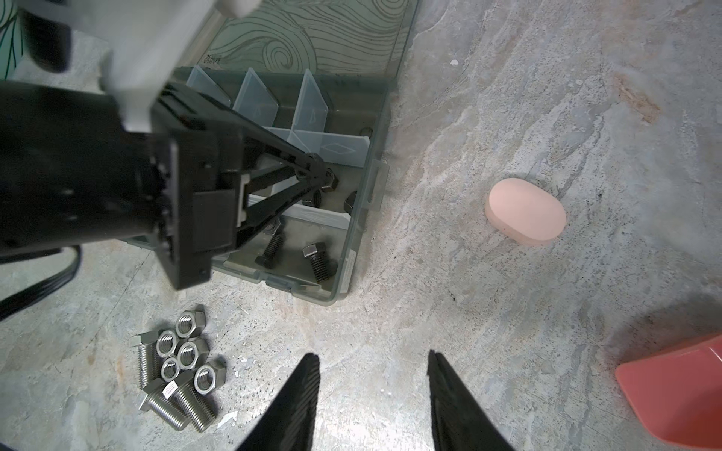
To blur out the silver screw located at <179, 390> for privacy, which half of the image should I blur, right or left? left
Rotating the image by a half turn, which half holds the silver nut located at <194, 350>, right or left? right
